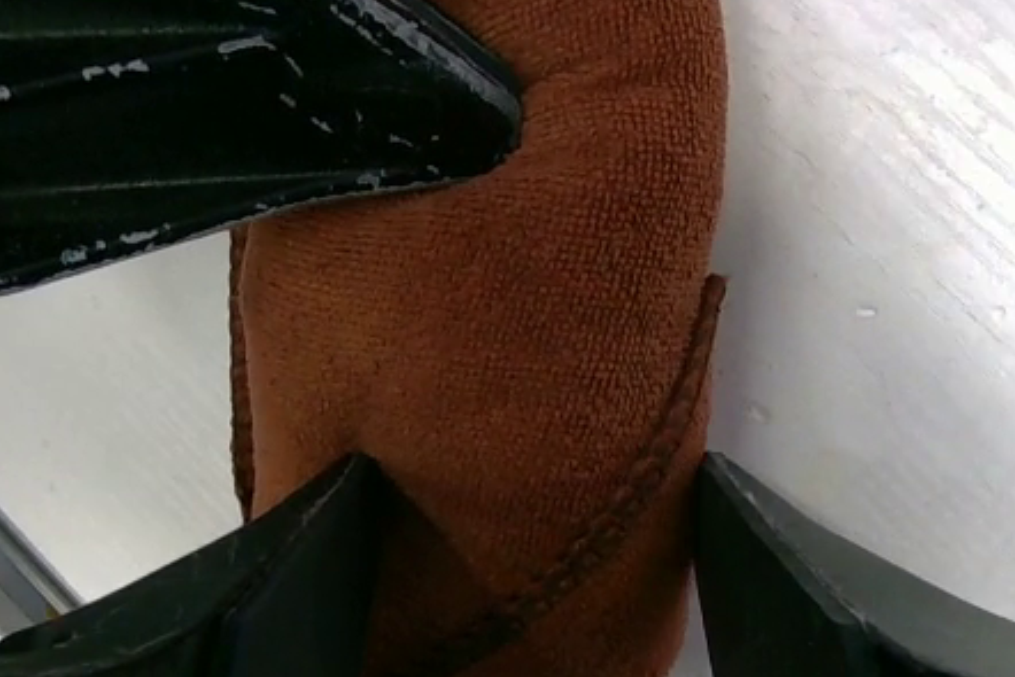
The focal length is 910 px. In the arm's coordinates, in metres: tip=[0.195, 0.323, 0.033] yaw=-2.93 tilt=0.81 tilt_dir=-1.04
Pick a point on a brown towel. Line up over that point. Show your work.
Brown towel: at (501, 333)
Where the gripper would land: (533, 474)
Gap right in the picture ≈ 0.002 m
Gap up in the picture ≈ 0.025 m
Picture right, in the arm's axes = (cos(yaw), sin(yaw)) = (cos(-2.93), sin(-2.93)) = (-0.978, -0.210)
Picture up, in the arm's axes = (-sin(yaw), cos(yaw)) = (0.210, -0.978)
Move = gap right × picture right + gap up × picture up = 0.002 × (-0.978, -0.210) + 0.025 × (0.210, -0.978) = (0.003, -0.025) m
New position = tip + move = (0.195, 0.323) + (0.003, -0.025) = (0.198, 0.298) m
Distance to move = √(0.003² + (-0.025)²) = 0.025 m
Lined up before moving (within 0.02 m)? 0.025 ≥ 0.02, so no
